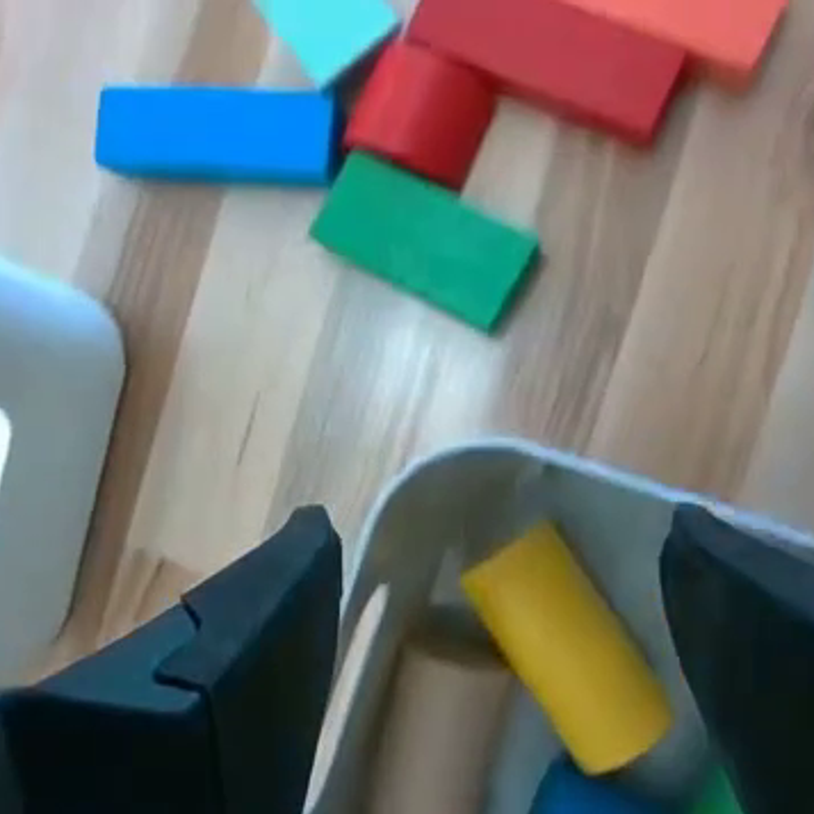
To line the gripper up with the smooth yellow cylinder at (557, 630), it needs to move 2.1 cm right.
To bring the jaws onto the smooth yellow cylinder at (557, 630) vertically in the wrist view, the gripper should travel 5.7 cm down.
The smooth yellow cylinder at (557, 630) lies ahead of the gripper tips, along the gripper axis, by 5.8 cm.
